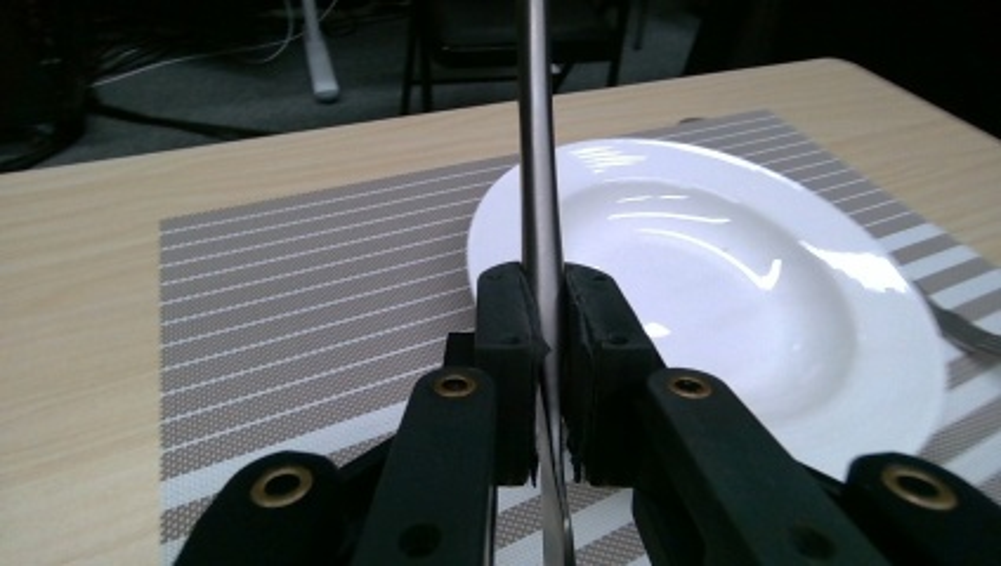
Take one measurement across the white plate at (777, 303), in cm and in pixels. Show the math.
Physical span ~ 20.7 cm
Edge pixels: (562, 147), (935, 421)
Apparent span = sqrt((935 - 562)**2 + (421 - 147)**2) = 463 px
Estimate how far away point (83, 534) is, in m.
0.170
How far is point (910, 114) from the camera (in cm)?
44.8
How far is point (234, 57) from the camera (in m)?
1.650
